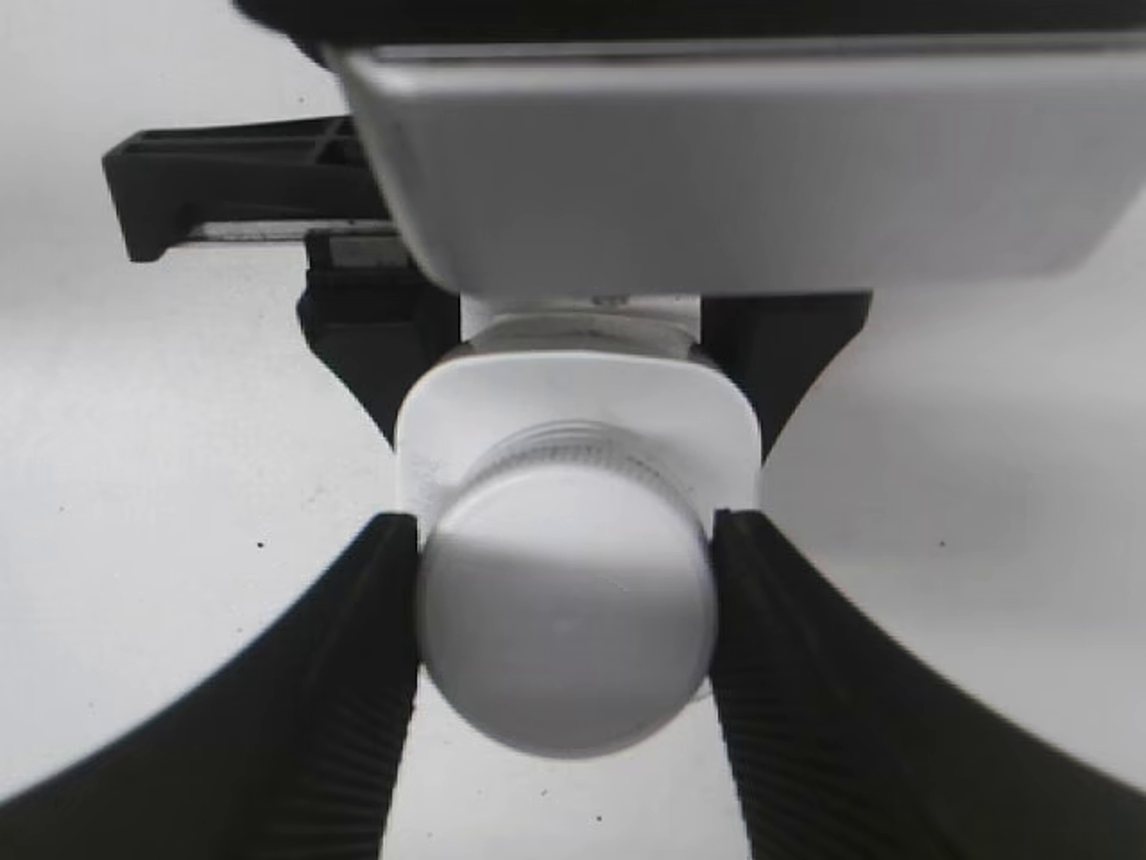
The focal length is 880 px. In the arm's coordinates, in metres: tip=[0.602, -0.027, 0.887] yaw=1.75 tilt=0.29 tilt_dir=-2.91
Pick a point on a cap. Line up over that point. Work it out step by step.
Cap: at (566, 629)
Going straight down, the gripper lands at: (568, 581)
Error right in the image: about 0.000 m
Error up in the image: about 0.000 m
Image right, in the arm's axes = (cos(yaw), sin(yaw)) = (cos(1.75), sin(1.75)) = (-0.178, 0.984)
Image up, in the arm's axes = (-sin(yaw), cos(yaw)) = (-0.984, -0.178)
Move = error right * image right + error up * image up = 0.000 * (-0.178, 0.984) + 0.000 * (-0.984, -0.178) = (0.000, 0.000) m
Goal = tip + move = (0.602, -0.027) + (0.000, 0.000) = (0.602, -0.027) m
Length of the move = sqrt(0.000^2 + 0.000^2) = 0.000 m
Lined up to begin with (within 0.02 m)? 0.000 < 0.02, so yes
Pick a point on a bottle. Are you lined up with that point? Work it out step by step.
Bottle: at (573, 404)
Going straight down, the gripper lands at: (568, 581)
Error right in the image: about 0.001 m
Error up in the image: about 0.023 m
Image right, in the arm's axes = (cos(yaw), sin(yaw)) = (cos(1.75), sin(1.75)) = (-0.178, 0.984)
Image up, in the arm's axes = (-sin(yaw), cos(yaw)) = (-0.984, -0.178)
Move = error right * image right + error up * image up = 0.001 * (-0.178, 0.984) + 0.023 * (-0.984, -0.178) = (-0.023, -0.003) m
Goal = tip + move = (0.602, -0.027) + (-0.023, -0.003) = (0.579, -0.030) m
Length of the move = sqrt((-0.023)^2 + (-0.003)^2) = 0.023 m
Lined up (within 0.02 m)? 0.023 >= 0.02, so no
